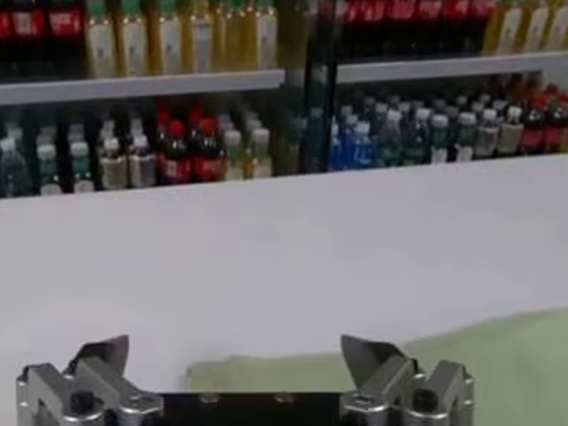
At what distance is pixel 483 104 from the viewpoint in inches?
59.70

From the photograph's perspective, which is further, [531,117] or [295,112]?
[531,117]

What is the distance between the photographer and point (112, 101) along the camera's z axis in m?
1.33

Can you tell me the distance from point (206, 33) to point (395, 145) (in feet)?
1.85

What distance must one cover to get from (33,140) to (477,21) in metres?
1.12

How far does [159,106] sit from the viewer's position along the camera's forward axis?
1328 millimetres

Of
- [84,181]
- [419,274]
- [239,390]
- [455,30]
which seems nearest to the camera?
[239,390]

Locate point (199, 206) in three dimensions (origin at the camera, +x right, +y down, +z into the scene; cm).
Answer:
(-7.7, -0.5, 46.1)

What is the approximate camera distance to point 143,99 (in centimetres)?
133.5

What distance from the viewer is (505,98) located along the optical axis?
159.3 centimetres

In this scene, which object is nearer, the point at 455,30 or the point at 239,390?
the point at 239,390

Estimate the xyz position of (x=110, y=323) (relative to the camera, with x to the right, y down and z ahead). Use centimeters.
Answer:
(-11.4, 7.2, 32.7)

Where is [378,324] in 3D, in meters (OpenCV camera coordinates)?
(0.060, 0.073, 0.353)

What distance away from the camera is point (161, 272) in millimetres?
377

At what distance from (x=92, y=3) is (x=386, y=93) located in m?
0.85

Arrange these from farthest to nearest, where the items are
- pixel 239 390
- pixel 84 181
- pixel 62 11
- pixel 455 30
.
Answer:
1. pixel 455 30
2. pixel 84 181
3. pixel 62 11
4. pixel 239 390

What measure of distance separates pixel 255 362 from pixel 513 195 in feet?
1.09

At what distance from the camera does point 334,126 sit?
133.1 cm

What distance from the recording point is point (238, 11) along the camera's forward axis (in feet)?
3.77

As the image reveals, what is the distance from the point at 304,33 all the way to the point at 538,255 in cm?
79.8

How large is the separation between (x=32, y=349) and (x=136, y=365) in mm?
67

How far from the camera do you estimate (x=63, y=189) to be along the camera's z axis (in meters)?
1.17

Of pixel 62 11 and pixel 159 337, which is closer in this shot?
pixel 159 337
